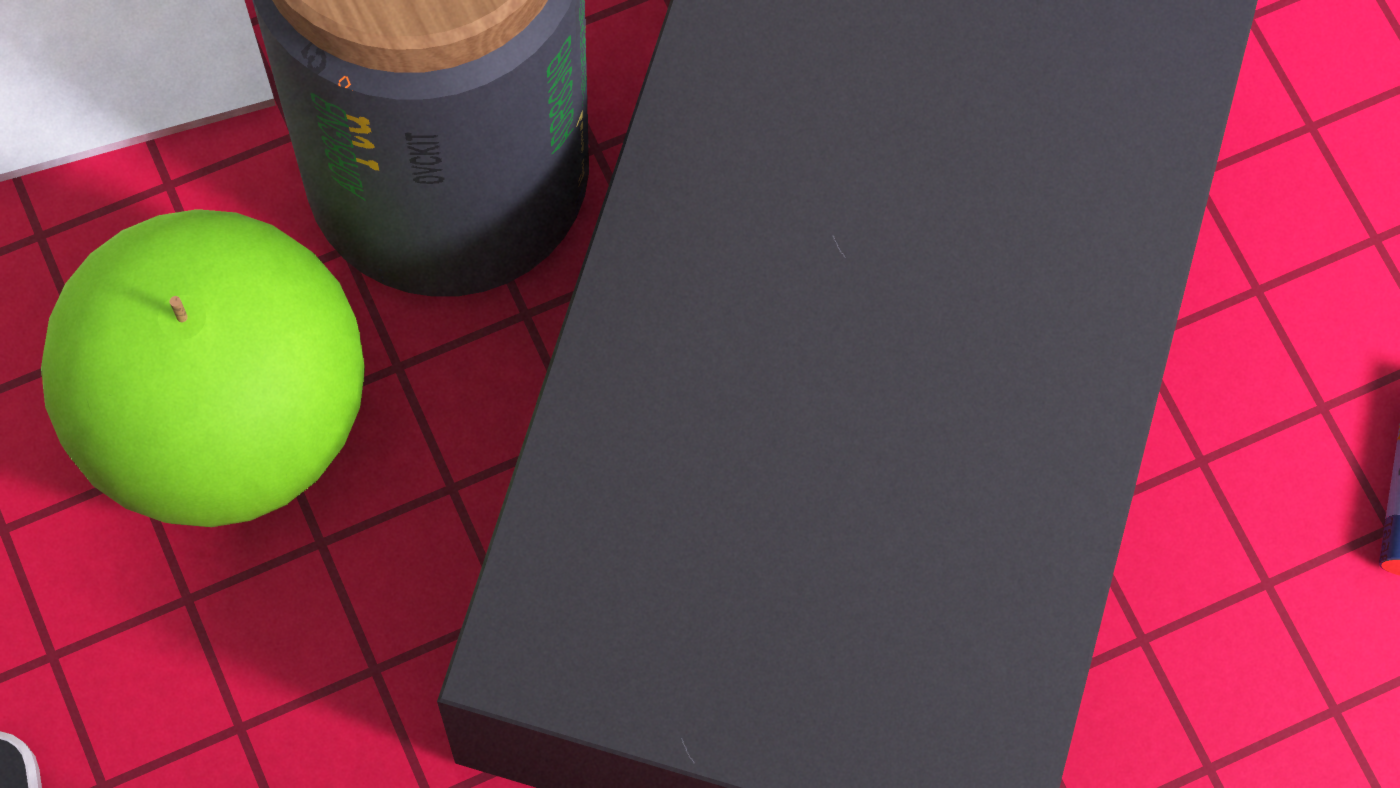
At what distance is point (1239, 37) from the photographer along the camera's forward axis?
0.645 m

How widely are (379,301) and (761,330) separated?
12.2cm

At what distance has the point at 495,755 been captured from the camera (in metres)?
0.628

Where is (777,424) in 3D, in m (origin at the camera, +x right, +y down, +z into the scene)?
(0.017, 0.007, 0.610)

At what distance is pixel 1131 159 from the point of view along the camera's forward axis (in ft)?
2.081

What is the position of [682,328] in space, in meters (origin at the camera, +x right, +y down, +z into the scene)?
(-0.004, -0.015, 0.617)

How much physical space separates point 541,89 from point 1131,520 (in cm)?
19.1

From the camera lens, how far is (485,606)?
0.595 meters

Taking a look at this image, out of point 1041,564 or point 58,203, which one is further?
point 58,203

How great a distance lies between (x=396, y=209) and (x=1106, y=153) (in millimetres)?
167

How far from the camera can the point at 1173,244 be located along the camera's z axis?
24.70 inches

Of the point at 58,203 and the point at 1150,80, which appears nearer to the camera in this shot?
the point at 1150,80

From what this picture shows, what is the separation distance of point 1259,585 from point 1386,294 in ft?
0.286

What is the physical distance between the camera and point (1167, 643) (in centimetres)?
66.9

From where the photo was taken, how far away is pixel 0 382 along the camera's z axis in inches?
26.87

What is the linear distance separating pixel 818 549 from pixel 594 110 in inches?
6.47

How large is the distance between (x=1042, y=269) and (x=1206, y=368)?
88mm

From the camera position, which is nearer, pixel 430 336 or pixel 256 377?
pixel 256 377

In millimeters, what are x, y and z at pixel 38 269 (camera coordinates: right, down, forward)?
(-169, -32, 693)

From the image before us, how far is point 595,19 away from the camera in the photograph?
0.720 metres

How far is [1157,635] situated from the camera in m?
0.669

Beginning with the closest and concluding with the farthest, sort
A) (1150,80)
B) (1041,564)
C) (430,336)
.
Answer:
(1041,564) → (1150,80) → (430,336)

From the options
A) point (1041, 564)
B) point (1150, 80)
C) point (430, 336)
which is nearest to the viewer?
point (1041, 564)
